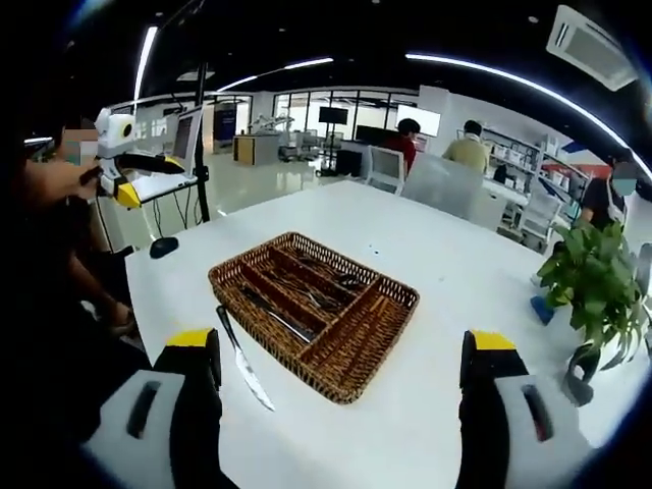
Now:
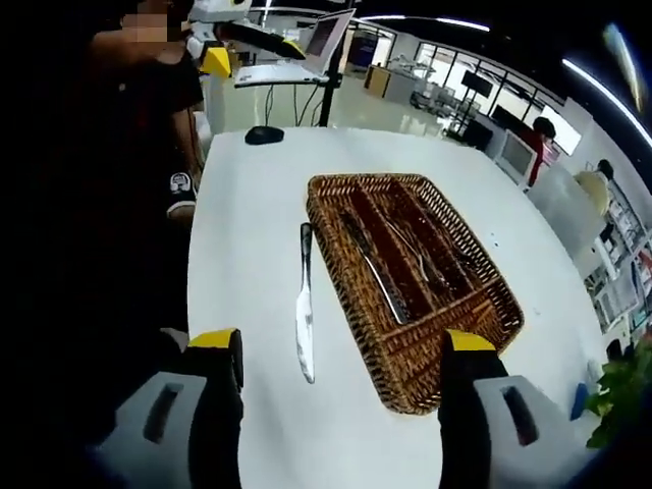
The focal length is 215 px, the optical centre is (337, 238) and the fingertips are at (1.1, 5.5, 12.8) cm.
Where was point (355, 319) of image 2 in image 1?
[277, 355]
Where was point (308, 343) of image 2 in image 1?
[257, 385]
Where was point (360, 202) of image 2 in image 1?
[249, 274]
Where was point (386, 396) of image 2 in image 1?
[330, 397]
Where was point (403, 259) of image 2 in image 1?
[293, 301]
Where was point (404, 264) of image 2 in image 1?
[295, 304]
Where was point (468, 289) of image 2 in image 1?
[353, 298]
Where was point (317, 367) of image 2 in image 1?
[271, 398]
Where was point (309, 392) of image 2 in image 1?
[276, 418]
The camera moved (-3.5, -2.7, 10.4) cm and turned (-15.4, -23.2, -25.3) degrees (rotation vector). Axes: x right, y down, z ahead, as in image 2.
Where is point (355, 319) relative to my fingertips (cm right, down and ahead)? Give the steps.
Match in image 1: (277, 355)
Lens distortion: too large to triangulate
Depth by eye ≈ 22.8 cm
Right of the camera ≈ 2.0 cm
Down from the camera ≈ 9.1 cm
From the fingertips = (right, down, depth) − fingertips = (2.0, 9.1, 22.8) − (1.1, 5.5, 12.8) = (0.9, 3.6, 10.0) cm
Is that point where the fingertips would close? no
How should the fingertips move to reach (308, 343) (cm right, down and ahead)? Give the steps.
Match in image 1: (257, 385)
Lens distortion: too large to triangulate
Depth by eye ≈ 22.3 cm
Right of the camera ≈ -3.2 cm
Down from the camera ≈ 12.0 cm
From the fingertips = (right, down, depth) − fingertips = (-3.2, 12.0, 22.3) − (1.1, 5.5, 12.8) = (-4.3, 6.5, 9.5) cm
Is that point where the fingertips would close? no
